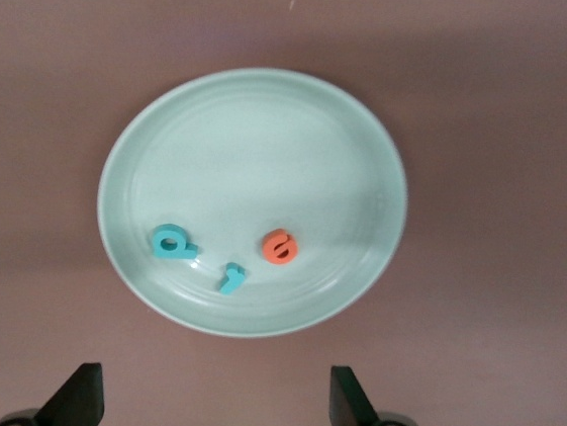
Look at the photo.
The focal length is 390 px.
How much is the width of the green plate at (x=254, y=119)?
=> 19.6 cm
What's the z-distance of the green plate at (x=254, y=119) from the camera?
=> 23.8 cm
